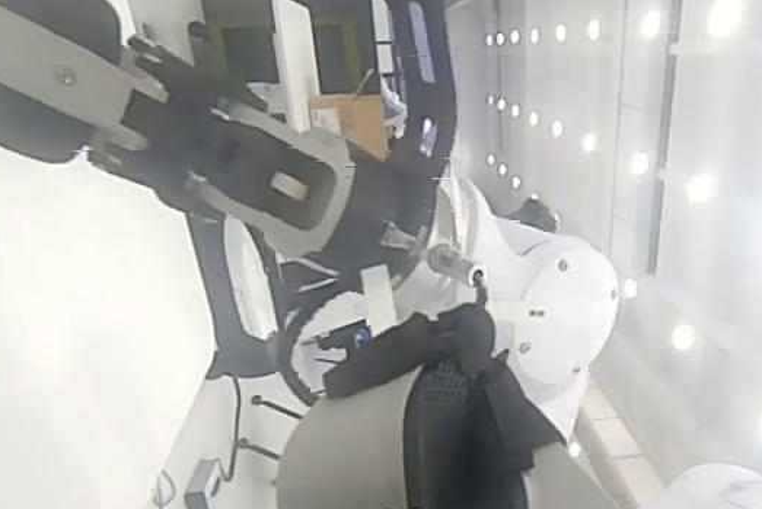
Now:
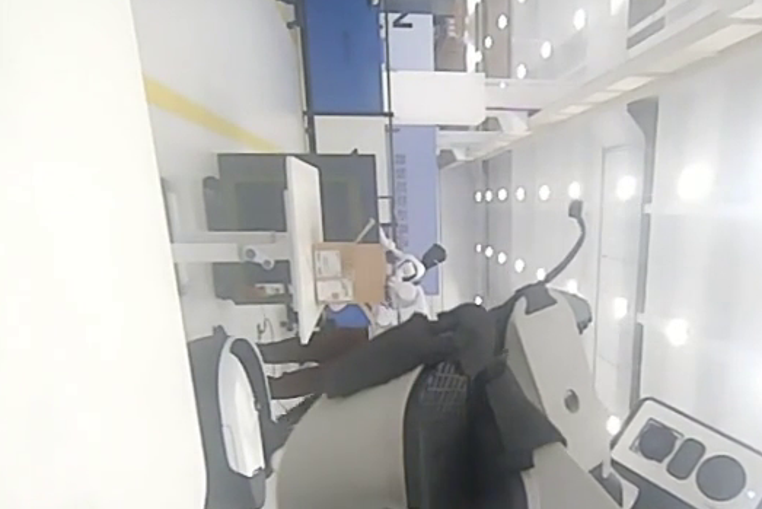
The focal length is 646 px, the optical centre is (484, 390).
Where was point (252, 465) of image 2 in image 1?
[266, 329]
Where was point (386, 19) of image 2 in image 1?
out of view
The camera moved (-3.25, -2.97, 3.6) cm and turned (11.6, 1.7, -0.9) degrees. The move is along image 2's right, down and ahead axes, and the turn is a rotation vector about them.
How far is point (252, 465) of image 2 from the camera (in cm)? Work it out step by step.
Same point in image 1: (266, 329)
Lens distortion: small
With the camera's turn undone = (266, 329) rotated by (-11.6, -1.7, 0.9) degrees = (244, 457)
Shift in x = 244 - 252 = -8 px, too small to triangulate
Depth: about 258.4 cm
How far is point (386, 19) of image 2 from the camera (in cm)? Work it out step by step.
Same point in image 1: out of view, so can't triangulate
Depth: about 610.6 cm
